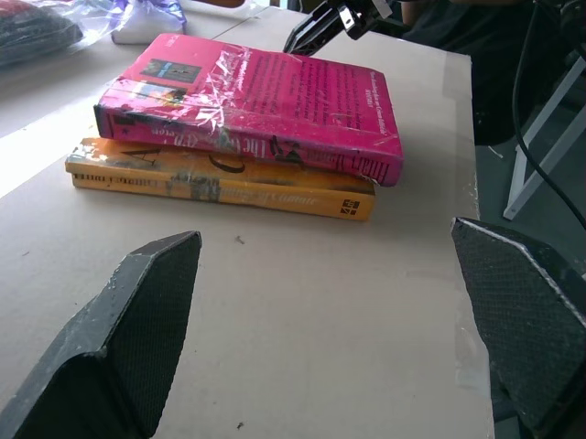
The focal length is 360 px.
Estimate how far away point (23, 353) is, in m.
0.178
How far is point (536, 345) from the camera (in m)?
0.067
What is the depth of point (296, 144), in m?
0.266
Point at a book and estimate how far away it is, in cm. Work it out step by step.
Position in the image: (198, 93)
Endpoints: (115, 81), (396, 129)
Size in the image = √((396 - 115)² + (129 - 81)²) = 285 px
True size ≈ 22.8 cm
Depth = focal length · true size / size in the image = 360 · 22.8 / 285 = 28.8 cm
